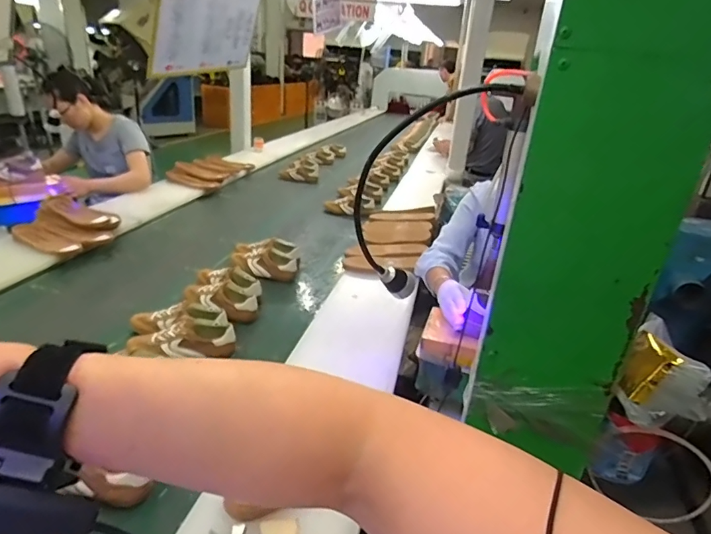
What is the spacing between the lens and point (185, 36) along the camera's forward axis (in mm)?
1428

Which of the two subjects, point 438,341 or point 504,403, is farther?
point 438,341

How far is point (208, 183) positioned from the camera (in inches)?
94.26

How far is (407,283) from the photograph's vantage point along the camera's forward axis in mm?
816

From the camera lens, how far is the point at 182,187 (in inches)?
90.50

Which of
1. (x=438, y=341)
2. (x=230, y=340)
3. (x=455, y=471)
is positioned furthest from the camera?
(x=230, y=340)

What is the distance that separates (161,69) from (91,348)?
138.7cm

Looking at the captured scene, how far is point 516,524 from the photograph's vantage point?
18.3 centimetres

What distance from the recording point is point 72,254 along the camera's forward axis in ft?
4.926

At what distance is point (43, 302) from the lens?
51.53 inches

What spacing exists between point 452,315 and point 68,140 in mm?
2154

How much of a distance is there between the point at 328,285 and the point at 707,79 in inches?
46.69

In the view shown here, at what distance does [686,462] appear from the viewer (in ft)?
5.762

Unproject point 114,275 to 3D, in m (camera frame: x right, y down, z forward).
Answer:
(-0.784, 0.029, 1.496)

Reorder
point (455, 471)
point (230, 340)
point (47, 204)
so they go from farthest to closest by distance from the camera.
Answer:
1. point (47, 204)
2. point (230, 340)
3. point (455, 471)

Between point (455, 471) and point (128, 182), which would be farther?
point (128, 182)

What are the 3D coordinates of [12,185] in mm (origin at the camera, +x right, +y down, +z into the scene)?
(-1351, -322, 1815)

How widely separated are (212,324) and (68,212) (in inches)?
37.51

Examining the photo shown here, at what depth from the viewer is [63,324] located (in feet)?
4.063

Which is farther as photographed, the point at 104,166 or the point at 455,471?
the point at 104,166

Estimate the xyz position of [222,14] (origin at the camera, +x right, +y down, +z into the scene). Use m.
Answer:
(-0.461, -0.876, 1.599)

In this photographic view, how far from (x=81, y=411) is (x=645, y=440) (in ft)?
2.150

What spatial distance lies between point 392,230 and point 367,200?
0.475 metres
